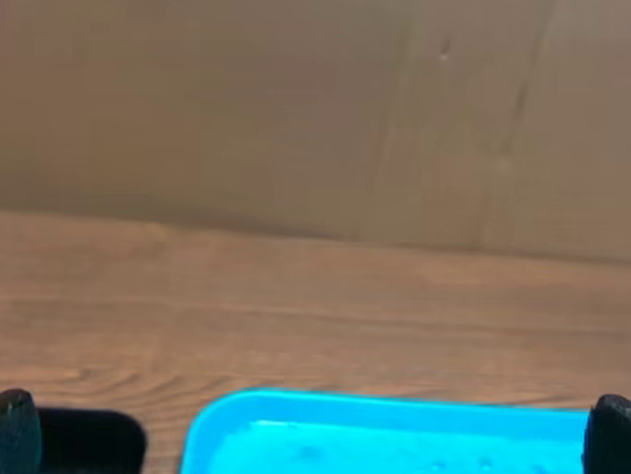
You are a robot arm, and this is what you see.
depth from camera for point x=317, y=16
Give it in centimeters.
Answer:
Its depth is about 53.8 cm.
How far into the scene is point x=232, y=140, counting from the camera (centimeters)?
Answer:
Roughly 59.1 cm from the viewpoint.
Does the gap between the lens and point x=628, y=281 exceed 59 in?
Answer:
no
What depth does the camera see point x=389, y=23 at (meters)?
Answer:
Somewhere near 0.546 m.
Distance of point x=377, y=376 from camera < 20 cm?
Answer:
no
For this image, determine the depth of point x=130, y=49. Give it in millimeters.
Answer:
542 mm or so.
